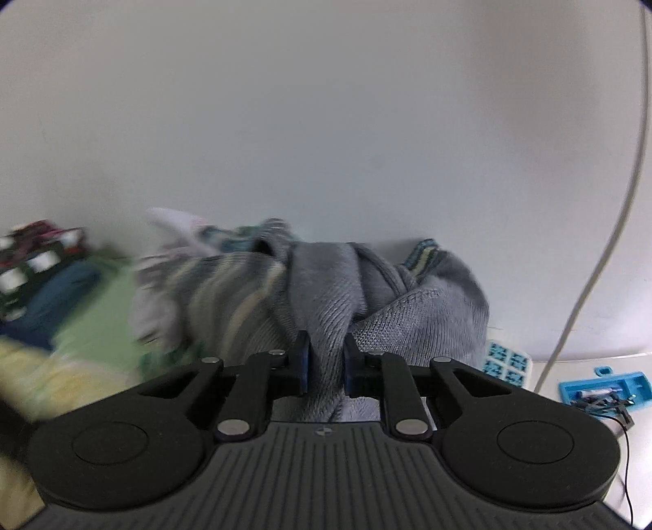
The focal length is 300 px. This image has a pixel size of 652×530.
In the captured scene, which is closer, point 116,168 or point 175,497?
point 175,497

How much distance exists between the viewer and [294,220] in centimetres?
31.3

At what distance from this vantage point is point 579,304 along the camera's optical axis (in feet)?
1.009

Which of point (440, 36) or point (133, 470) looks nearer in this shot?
point (133, 470)

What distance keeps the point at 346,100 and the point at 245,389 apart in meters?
0.253

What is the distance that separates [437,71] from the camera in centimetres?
21.5

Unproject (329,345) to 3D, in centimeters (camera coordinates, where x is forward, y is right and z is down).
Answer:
(11.7, 0.2, 3.1)

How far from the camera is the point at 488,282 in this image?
31.4cm

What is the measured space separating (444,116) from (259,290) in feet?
0.729

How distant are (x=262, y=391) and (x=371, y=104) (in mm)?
252

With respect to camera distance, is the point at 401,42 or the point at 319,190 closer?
the point at 401,42

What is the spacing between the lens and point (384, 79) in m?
0.228

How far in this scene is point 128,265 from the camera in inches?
15.12

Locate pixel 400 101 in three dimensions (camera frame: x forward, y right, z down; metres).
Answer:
(0.236, 0.068, -0.147)

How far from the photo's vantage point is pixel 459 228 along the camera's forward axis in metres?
0.289

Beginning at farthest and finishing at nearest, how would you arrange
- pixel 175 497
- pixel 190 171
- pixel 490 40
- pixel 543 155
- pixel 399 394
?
1. pixel 190 171
2. pixel 543 155
3. pixel 490 40
4. pixel 399 394
5. pixel 175 497

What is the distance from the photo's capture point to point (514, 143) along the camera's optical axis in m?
0.234

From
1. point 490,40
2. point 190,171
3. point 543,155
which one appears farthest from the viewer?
point 190,171

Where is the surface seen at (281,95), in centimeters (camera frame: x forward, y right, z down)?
(24.7, -4.0, -15.9)

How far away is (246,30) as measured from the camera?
214 millimetres

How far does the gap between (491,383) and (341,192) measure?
9.63 inches

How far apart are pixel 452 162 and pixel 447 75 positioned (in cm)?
8.4

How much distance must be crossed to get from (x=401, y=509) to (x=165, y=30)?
1.250 feet
